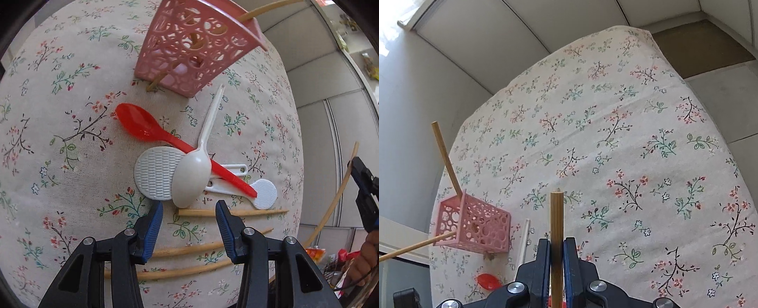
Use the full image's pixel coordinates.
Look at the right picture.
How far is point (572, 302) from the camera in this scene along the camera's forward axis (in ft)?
0.204

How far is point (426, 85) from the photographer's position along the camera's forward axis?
73.6cm

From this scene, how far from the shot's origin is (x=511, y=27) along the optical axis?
831 millimetres

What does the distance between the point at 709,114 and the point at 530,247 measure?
65.1cm

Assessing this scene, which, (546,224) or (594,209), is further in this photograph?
(546,224)

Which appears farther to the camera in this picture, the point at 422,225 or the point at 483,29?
the point at 483,29

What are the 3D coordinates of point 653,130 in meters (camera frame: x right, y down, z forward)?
(0.119, -0.036, 0.285)

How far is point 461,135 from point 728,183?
670mm

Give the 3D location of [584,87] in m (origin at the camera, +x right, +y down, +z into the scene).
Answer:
(0.034, -0.135, 0.416)

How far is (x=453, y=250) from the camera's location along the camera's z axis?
0.374 m

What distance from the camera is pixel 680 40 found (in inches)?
32.10

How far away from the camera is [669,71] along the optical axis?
331 millimetres

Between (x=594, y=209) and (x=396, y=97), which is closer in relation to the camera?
(x=594, y=209)

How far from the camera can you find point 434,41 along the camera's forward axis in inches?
31.40

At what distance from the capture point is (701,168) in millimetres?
224

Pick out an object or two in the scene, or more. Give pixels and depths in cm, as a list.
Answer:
- chopstick [556,234]: 11.2 cm
- floral tablecloth [634,164]: 27.4 cm
- pink perforated basket [474,225]: 26.5 cm

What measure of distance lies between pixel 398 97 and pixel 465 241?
0.693 meters

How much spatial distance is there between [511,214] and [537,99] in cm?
26.7
